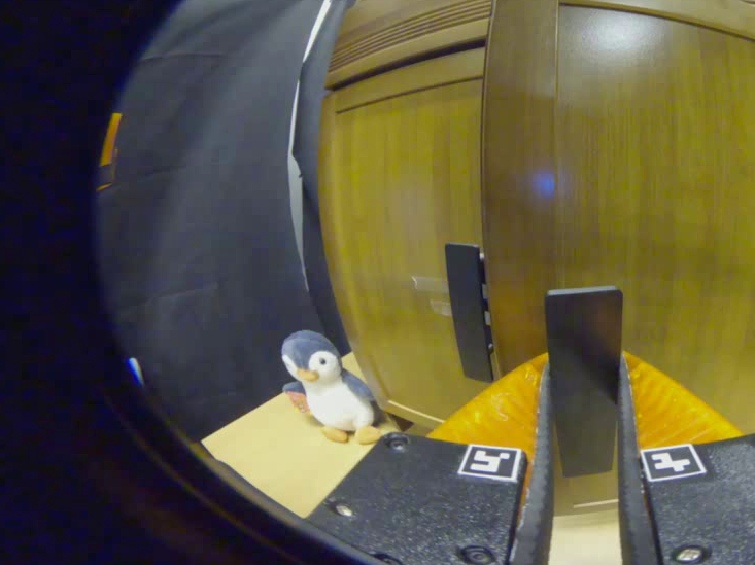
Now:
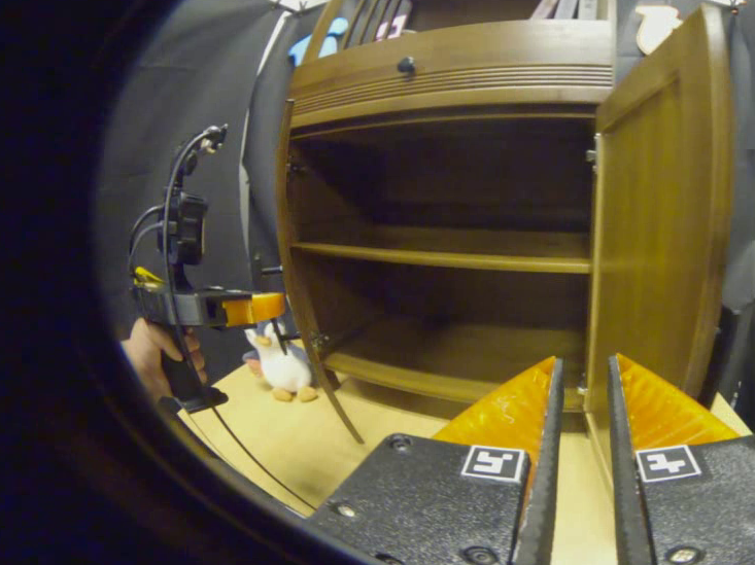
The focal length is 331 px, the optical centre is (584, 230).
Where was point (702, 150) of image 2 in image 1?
moved
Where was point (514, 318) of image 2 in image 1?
hidden
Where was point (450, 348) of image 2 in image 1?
hidden
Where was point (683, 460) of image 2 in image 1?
on the gripper
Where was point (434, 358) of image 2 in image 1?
hidden
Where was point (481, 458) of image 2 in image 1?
on the gripper
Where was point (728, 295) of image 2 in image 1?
out of view
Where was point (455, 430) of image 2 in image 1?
on the gripper
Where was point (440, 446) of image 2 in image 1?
on the gripper
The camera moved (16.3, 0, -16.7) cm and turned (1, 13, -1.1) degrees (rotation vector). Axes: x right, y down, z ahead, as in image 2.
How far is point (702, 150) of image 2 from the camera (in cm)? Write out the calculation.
In image 1: it moved, so can't triangulate
Depth ~ 14.4 cm
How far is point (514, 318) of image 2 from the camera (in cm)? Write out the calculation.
In image 1: hidden, so can't triangulate
Depth ~ 80.0 cm
